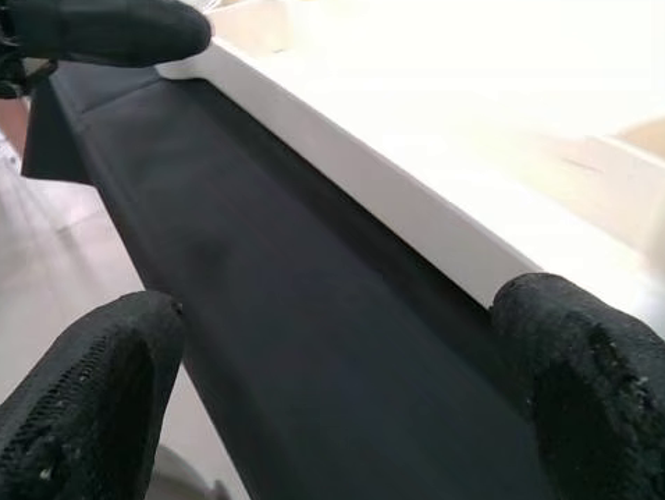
Of the point at (425, 222) and the point at (532, 383), the one nearer the lens is the point at (532, 383).
Comparing the point at (121, 162) and the point at (568, 353), the more distant object is the point at (121, 162).
The camera depth at the point at (113, 141) is 12.5 inches.
Seen from the camera, the point at (288, 371) lies at a depth of 7.2 inches.
The point at (130, 18) sits 8.1 inches from the camera.
The point at (121, 162) and the point at (532, 383) sit about 10.4 inches from each other.
